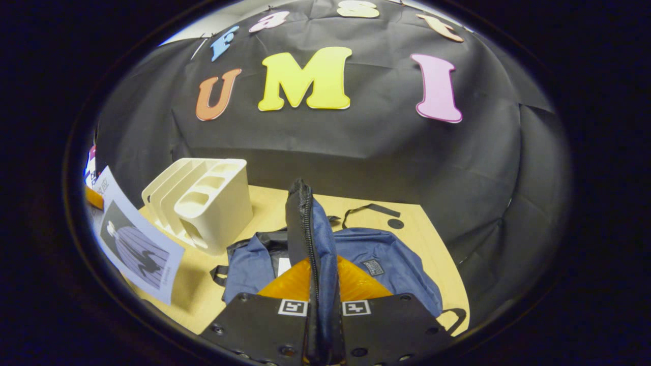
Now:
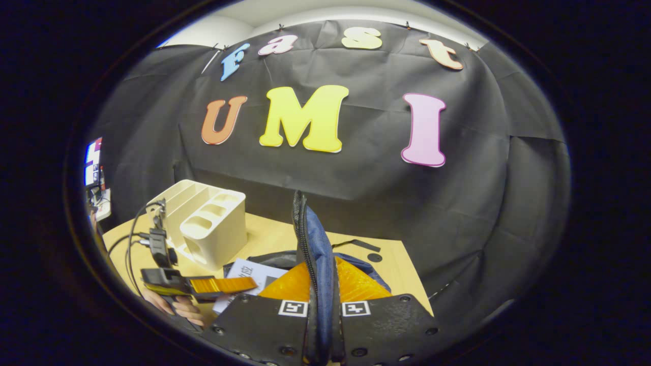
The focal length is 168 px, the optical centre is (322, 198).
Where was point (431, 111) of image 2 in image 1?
[441, 70]
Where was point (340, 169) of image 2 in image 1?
[351, 125]
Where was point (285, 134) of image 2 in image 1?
[285, 96]
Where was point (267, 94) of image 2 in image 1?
[263, 62]
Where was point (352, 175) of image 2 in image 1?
[364, 132]
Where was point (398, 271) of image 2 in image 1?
[423, 238]
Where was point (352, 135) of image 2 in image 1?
[361, 92]
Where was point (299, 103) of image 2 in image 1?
[298, 66]
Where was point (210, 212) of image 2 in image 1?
[207, 185]
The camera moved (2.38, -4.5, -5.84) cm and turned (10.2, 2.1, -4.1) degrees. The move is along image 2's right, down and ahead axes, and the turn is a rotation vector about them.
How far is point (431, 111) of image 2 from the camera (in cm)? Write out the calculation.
In image 1: (441, 70)
Lens distortion: too large to triangulate
Depth by eye ≈ 41.9 cm
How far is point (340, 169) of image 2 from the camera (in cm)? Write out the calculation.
In image 1: (351, 125)
Lens distortion: too large to triangulate
Depth by eye ≈ 57.6 cm
